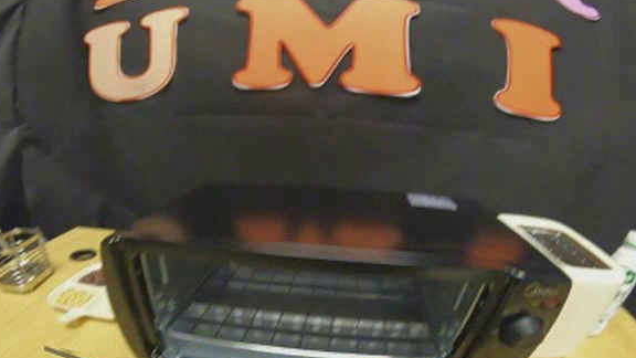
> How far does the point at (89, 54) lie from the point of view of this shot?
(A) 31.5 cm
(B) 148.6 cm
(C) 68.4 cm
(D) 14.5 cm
(C) 68.4 cm
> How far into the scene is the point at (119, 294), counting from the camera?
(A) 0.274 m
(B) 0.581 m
(A) 0.274 m
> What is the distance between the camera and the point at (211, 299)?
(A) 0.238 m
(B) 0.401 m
(B) 0.401 m
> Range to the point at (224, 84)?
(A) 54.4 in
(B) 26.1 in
(B) 26.1 in
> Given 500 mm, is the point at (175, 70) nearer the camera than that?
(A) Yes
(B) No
(B) No
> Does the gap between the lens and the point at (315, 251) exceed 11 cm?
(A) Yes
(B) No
(A) Yes
